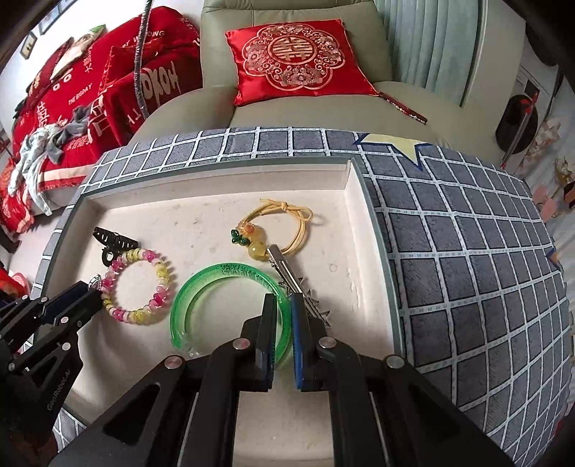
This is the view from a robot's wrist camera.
**What distance separates the surface at (247, 379) from the camera?**
6.1 centimeters

**What distance separates the surface at (420, 149) from the camera?**
21.7 centimeters

**What distance separates the surface at (297, 352) from the camera?**
7.3 centimeters

**What distance separates the surface at (127, 131) from the camera?**
51.9 centimeters

**What distance separates the surface at (129, 214) from the camera?**
18.6 centimeters

**What distance separates the surface at (118, 274) from the camera?**
15.1 centimeters

